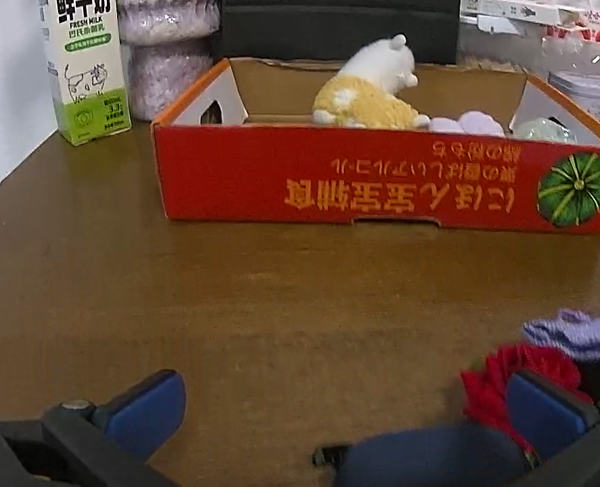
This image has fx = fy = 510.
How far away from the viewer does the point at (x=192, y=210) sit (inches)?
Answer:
13.5 inches.
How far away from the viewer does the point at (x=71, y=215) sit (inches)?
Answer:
14.4 inches.
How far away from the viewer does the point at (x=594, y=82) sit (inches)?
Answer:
20.3 inches.
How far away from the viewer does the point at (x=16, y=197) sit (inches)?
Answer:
15.7 inches.
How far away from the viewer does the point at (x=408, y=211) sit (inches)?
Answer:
13.0 inches.
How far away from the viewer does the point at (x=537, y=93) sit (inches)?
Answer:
17.8 inches.
